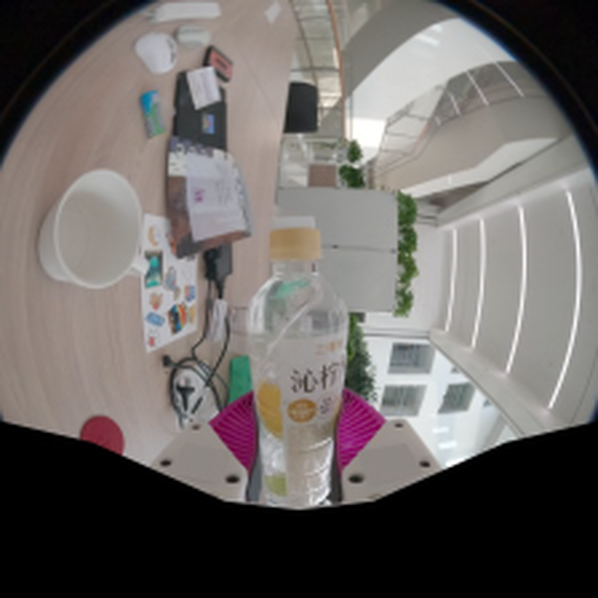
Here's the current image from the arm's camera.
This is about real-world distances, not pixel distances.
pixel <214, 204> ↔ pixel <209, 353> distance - 0.320m
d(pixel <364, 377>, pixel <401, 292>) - 2.275m
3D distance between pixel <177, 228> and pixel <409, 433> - 0.384m
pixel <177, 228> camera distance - 0.324m
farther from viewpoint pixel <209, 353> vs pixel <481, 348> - pixel <481, 348>
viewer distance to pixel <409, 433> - 0.084m
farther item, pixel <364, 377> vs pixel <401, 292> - pixel <364, 377>
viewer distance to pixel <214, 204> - 0.408m
